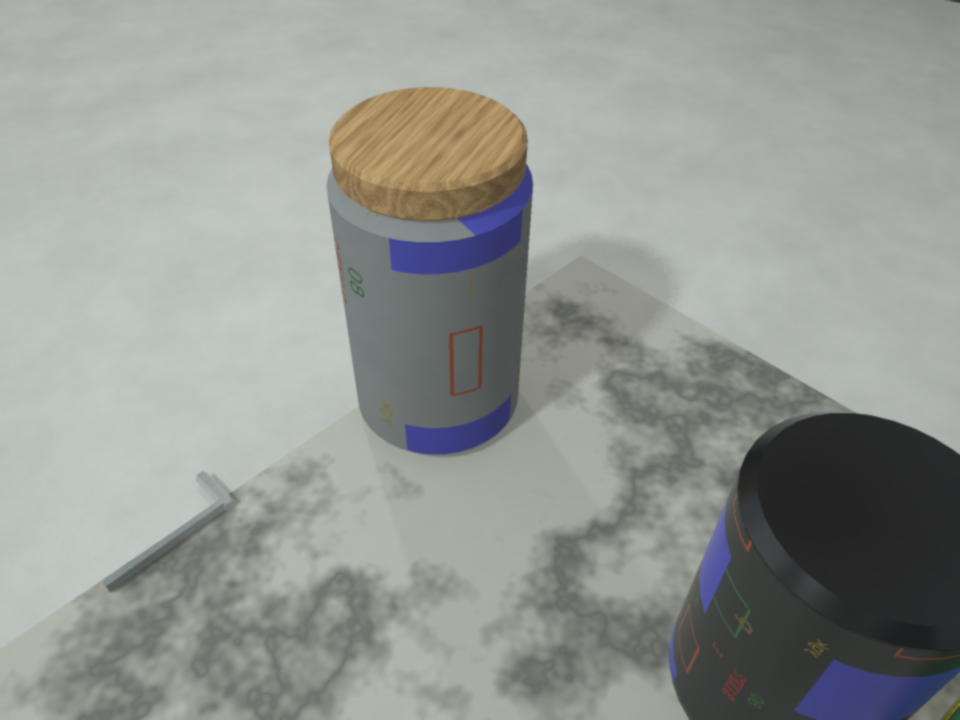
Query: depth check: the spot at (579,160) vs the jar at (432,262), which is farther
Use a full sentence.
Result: Of the two, the spot at (579,160) and the jar at (432,262), the farther is the spot at (579,160).
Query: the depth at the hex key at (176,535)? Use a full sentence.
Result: From the viewpoint of this photo, the hex key at (176,535) is 12.5 inches away.
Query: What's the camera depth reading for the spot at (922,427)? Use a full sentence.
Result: The range from the camera to the spot at (922,427) is 14.6 inches.
